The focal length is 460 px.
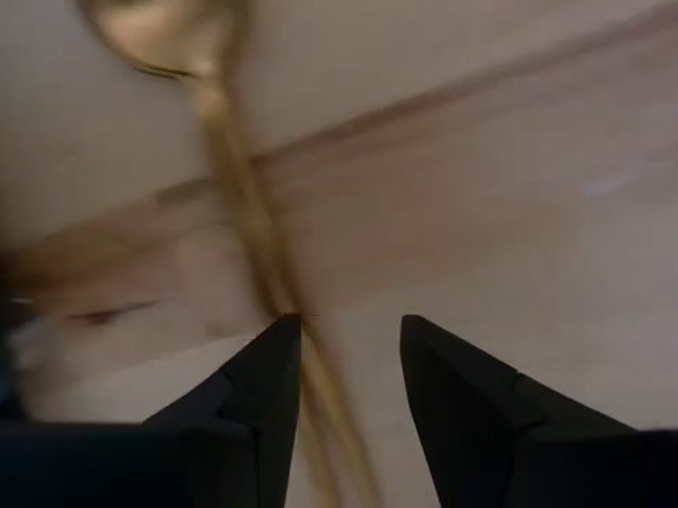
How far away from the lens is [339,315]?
0.128m

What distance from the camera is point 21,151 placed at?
12.1cm

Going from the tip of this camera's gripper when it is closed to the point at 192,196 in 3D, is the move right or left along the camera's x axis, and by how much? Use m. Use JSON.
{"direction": "left", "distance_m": 0.044}

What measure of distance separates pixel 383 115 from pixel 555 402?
0.077 m

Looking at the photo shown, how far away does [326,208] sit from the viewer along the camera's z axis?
0.121 metres

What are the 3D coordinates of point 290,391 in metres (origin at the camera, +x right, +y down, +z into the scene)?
(-0.009, 0.026, 0.084)

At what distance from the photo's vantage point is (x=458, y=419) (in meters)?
0.074

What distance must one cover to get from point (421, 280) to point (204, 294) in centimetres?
6.1

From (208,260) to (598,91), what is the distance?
0.107 metres

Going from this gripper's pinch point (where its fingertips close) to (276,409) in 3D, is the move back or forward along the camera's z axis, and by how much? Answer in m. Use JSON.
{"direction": "back", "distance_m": 0.038}

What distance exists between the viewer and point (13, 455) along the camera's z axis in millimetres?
33

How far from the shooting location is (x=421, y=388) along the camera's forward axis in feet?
0.296

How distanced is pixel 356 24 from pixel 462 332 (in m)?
0.084

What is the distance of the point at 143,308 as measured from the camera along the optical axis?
0.130m

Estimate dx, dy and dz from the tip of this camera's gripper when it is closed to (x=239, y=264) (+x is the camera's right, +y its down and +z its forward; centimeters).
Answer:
(-3.2, -1.7, 1.6)

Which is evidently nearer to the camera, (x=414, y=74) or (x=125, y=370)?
(x=414, y=74)

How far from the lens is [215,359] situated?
13.3cm

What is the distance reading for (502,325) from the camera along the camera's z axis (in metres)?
0.126

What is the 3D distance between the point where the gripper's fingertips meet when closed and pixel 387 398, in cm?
3.4

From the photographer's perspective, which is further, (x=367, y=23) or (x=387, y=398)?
(x=387, y=398)

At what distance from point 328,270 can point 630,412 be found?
93mm

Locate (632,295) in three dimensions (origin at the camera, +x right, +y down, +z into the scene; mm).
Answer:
(76, 11, 123)

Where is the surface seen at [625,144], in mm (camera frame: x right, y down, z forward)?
(69, -27, 114)

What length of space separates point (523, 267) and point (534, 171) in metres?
0.025
